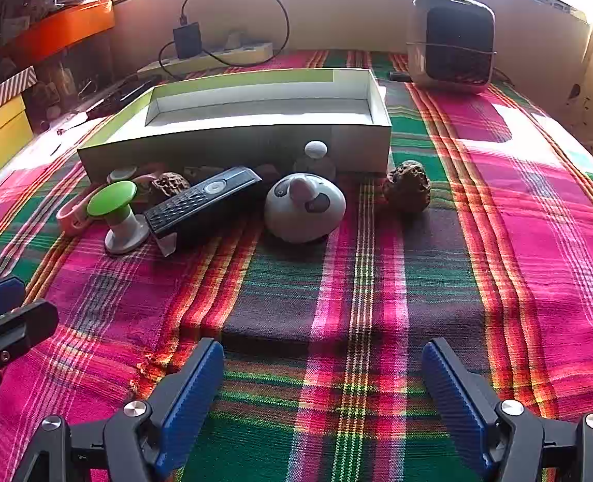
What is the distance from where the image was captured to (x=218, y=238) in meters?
0.173

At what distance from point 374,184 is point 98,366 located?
0.615 feet

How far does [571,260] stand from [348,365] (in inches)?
6.04

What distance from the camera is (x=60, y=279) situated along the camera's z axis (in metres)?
0.159

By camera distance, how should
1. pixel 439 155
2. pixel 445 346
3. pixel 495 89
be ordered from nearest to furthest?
pixel 445 346 < pixel 439 155 < pixel 495 89

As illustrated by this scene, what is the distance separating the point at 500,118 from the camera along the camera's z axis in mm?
295

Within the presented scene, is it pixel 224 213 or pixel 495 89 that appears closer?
pixel 224 213

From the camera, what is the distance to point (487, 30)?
0.277 m

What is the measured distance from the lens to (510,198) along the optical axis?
7.21 inches

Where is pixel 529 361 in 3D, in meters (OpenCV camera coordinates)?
(0.100, 0.051, 0.103)

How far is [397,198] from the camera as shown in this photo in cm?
16.7

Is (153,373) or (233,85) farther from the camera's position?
(233,85)

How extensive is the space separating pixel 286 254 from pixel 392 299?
5.7 centimetres

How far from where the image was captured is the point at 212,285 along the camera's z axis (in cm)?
14.9

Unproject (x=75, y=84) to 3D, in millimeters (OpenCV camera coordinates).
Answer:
(-463, -332, 485)

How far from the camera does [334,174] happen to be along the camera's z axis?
0.637ft

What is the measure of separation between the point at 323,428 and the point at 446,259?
103 millimetres

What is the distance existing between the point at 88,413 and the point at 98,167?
0.191 metres

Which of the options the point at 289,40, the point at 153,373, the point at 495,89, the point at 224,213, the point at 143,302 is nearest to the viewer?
the point at 153,373

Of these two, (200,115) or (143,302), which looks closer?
(143,302)

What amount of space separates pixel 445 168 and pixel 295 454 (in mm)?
205

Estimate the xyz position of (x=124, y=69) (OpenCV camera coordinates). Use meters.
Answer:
(-0.416, -0.414, 0.602)

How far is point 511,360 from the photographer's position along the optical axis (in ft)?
0.346
